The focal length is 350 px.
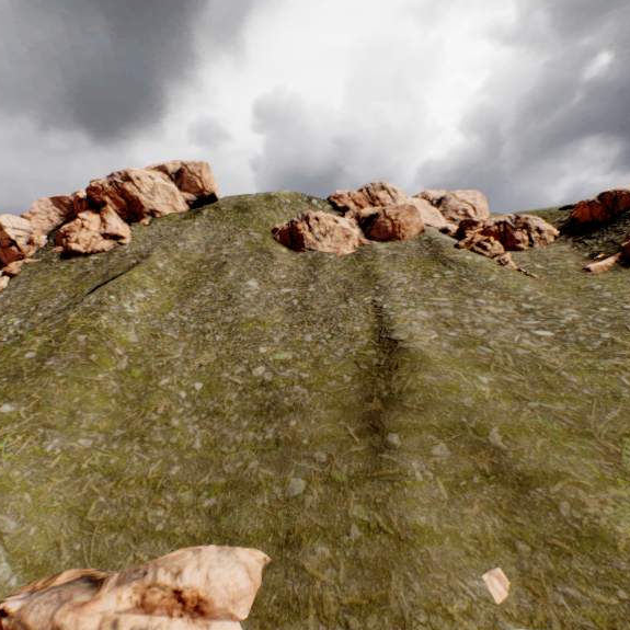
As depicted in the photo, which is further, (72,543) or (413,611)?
(72,543)

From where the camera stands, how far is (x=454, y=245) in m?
48.2

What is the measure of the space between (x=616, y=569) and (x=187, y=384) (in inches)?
1173

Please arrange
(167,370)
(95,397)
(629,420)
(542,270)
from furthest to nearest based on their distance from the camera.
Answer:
(542,270) → (167,370) → (95,397) → (629,420)

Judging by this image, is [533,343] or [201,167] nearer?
[533,343]

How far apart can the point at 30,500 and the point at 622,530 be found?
31.2 m

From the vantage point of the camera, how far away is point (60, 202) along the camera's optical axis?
72569mm

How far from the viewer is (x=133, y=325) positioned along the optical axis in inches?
1512

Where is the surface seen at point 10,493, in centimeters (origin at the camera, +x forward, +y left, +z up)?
(2058, 1878, -1100)

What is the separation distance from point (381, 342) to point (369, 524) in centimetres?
1651

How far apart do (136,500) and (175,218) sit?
6119cm

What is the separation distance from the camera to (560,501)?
55.9 feet

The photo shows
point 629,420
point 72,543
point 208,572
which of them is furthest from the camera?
point 629,420

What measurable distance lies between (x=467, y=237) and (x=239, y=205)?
4760 centimetres

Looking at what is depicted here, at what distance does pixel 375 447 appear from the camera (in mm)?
21573

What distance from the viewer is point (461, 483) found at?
18.8 m

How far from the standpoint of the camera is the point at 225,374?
3243cm

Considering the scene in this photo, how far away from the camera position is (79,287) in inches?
2129

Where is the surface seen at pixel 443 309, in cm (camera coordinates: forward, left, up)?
(3510, -1255, 52)

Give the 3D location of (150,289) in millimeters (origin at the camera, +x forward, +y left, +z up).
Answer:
(45857, 21931, 3338)

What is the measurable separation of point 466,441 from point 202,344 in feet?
87.8

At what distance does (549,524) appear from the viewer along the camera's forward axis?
1626 cm

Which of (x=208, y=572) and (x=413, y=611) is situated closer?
(x=413, y=611)
